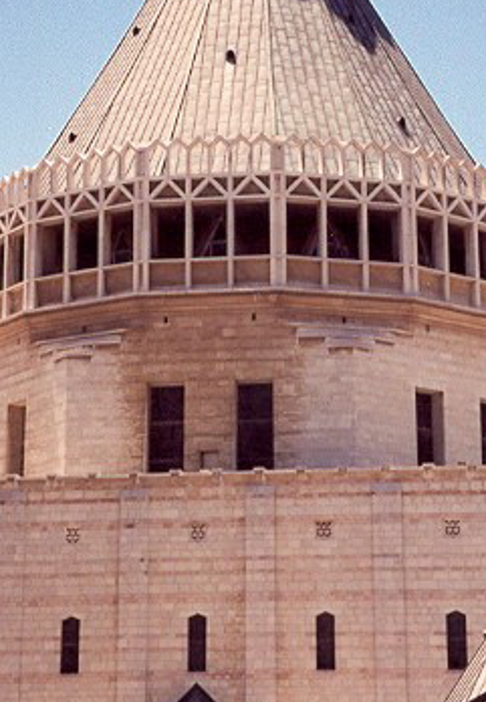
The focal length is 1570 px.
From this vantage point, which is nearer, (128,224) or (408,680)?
(408,680)

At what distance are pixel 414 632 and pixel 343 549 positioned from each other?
8.62 feet

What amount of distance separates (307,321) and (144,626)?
10.4 meters

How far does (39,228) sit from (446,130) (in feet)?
48.3

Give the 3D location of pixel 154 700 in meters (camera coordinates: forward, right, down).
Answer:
(38.11, -2.14, 8.44)

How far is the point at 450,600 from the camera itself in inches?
1498

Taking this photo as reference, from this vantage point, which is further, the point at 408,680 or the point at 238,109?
the point at 238,109

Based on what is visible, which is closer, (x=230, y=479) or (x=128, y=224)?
(x=230, y=479)

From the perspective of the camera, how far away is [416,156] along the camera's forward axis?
46264 millimetres

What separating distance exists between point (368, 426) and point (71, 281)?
967 centimetres

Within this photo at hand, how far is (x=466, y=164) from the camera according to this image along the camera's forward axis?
48276 millimetres

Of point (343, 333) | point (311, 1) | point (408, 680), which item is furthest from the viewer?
point (311, 1)

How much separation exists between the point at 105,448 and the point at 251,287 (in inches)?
240

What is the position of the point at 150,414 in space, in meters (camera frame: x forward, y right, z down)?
(44.54, -2.62, 1.79)

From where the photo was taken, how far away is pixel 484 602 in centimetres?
3792

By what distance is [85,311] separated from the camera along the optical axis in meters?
45.6

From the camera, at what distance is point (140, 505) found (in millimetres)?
39444

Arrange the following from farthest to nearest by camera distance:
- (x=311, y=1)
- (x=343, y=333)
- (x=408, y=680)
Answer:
(x=311, y=1) → (x=343, y=333) → (x=408, y=680)

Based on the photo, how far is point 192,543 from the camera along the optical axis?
39.1 m

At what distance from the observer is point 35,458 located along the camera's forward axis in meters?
45.4

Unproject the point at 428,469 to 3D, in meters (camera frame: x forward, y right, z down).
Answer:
(39.01, 4.60, 2.92)

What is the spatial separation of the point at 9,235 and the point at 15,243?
390 mm

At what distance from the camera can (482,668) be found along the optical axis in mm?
24375
